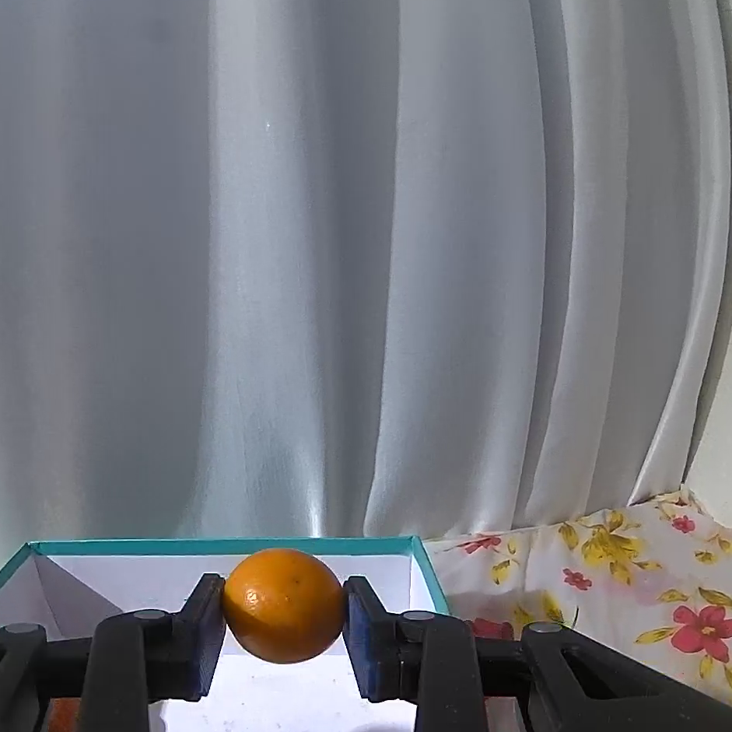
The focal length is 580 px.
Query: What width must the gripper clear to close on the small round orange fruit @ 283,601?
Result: ~27 mm
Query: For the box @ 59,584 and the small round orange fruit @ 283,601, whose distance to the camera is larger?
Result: the box
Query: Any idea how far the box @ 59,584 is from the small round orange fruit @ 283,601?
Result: ~346 mm
